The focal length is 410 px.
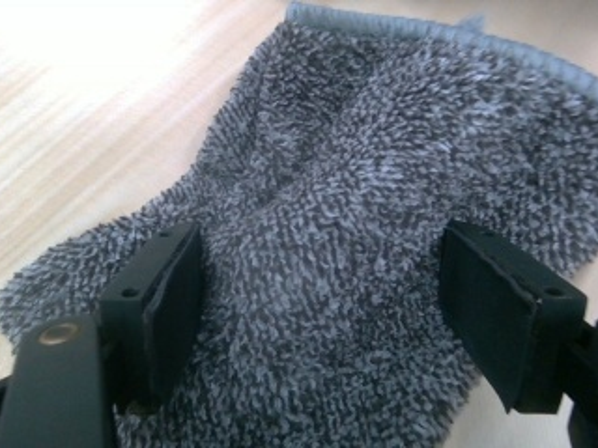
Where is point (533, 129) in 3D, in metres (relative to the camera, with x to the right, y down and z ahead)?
(0.056, -0.023, 0.099)

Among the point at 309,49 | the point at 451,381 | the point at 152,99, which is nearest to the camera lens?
the point at 451,381

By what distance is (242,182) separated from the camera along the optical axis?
109 millimetres

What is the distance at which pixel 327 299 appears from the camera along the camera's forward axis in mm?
89

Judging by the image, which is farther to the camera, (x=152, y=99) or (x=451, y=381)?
(x=152, y=99)

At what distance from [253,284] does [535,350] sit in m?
0.055

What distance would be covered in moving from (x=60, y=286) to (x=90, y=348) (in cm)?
4.6

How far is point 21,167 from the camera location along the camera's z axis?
132mm

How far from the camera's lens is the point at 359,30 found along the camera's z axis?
113mm

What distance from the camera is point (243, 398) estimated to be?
0.085 metres

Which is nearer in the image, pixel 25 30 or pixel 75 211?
pixel 75 211

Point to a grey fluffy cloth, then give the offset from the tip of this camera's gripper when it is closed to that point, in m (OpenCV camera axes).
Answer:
(372, 224), offset (0.012, -0.007, -0.020)

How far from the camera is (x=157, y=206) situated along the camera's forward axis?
0.355 ft

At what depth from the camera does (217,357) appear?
0.288 feet

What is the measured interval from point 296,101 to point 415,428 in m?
0.085

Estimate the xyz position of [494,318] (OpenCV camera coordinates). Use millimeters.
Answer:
(36, 17, 76)

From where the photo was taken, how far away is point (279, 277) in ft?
0.297

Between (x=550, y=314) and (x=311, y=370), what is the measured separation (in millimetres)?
46
